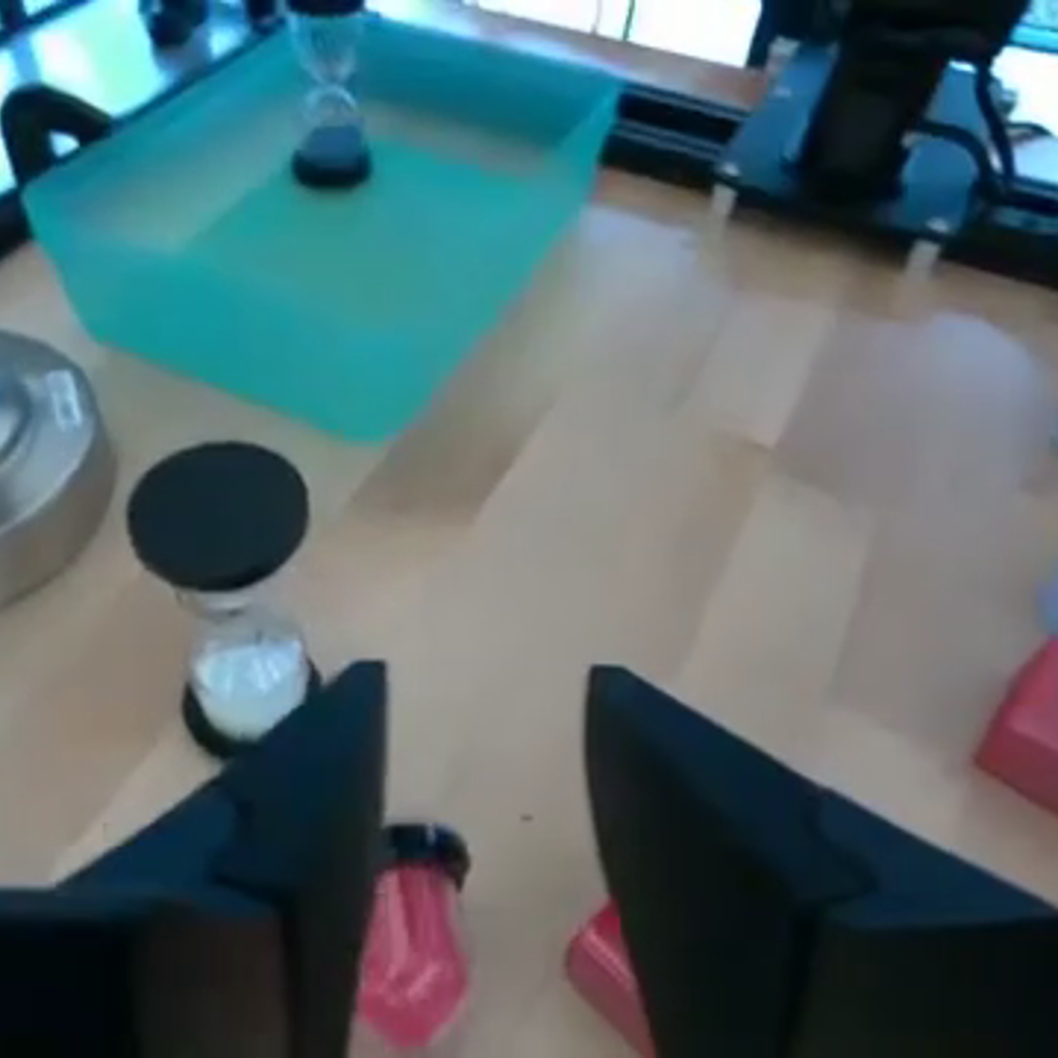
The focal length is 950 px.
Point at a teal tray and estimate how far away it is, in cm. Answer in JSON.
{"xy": [327, 210], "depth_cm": 52.1}
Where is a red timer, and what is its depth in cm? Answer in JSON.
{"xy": [409, 938], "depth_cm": 23.8}
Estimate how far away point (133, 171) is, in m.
0.46
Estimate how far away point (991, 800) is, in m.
0.30
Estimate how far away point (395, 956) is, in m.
0.24
